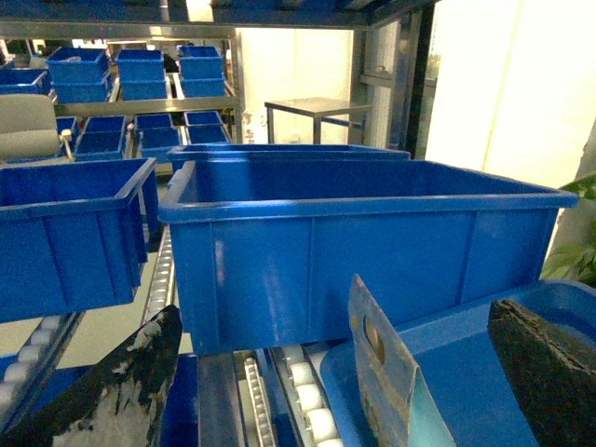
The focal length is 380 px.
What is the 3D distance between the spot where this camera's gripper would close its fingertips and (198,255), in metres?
0.287

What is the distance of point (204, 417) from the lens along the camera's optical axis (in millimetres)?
332

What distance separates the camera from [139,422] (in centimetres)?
7.9

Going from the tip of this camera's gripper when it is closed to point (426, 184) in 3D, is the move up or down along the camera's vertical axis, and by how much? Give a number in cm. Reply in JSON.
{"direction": "up", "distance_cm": 11.4}

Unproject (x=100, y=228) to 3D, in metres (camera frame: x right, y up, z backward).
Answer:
(-0.294, 0.002, -0.529)

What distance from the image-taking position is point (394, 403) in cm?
26.0

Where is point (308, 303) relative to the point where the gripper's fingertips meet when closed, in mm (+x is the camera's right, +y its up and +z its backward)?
(-7, -57, -310)

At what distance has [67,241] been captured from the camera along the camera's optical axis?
0.523m

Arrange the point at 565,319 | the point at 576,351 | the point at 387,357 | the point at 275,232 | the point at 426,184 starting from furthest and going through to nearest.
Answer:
the point at 426,184 → the point at 565,319 → the point at 275,232 → the point at 387,357 → the point at 576,351

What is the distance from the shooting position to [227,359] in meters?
0.399

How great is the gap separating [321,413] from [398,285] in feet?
0.536

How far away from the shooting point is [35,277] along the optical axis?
1.734 feet

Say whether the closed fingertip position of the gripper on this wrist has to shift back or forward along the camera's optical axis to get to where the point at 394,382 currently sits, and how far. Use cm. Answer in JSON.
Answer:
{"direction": "forward", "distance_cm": 15.4}

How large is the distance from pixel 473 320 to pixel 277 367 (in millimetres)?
241

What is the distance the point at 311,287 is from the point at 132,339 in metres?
0.326

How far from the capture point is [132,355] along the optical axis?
0.077 meters

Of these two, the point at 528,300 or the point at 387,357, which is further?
the point at 528,300

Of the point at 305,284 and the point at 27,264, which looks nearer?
the point at 305,284

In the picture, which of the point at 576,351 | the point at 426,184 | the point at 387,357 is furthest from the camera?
the point at 426,184

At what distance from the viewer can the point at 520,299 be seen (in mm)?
463

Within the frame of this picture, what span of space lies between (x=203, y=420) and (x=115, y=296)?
325mm

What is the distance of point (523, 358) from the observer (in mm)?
88

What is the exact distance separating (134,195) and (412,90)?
0.634m

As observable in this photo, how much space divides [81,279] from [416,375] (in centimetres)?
51.3

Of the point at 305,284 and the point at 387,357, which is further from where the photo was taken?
the point at 305,284

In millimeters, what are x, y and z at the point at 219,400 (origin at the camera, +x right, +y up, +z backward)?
(-82, -160, -348)

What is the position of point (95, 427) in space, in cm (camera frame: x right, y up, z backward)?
(-3.7, -3.5, -6.5)
